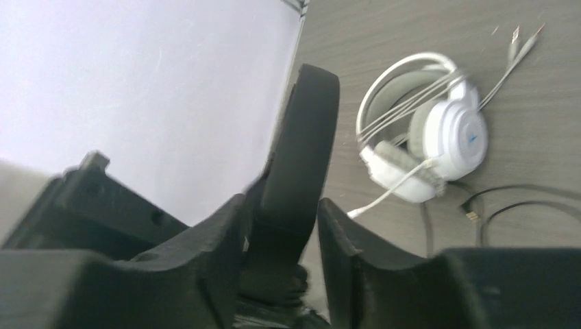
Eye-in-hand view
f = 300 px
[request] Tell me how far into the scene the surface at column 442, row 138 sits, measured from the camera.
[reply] Depth: 33.6 cm.
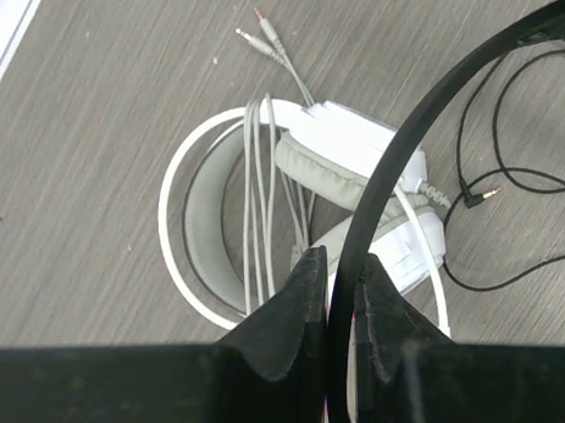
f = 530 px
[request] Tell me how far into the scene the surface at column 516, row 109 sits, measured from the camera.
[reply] Depth: 36.4 cm.
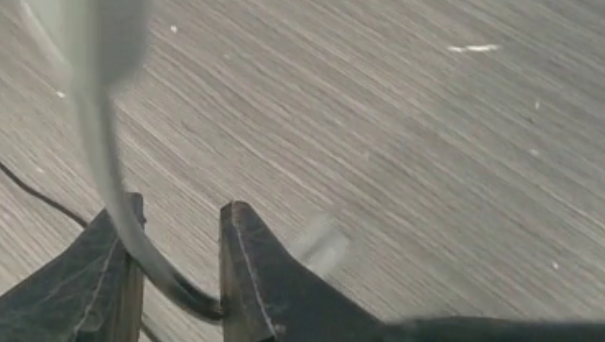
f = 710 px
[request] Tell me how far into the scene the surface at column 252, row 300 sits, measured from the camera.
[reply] Depth: 9.3 cm.
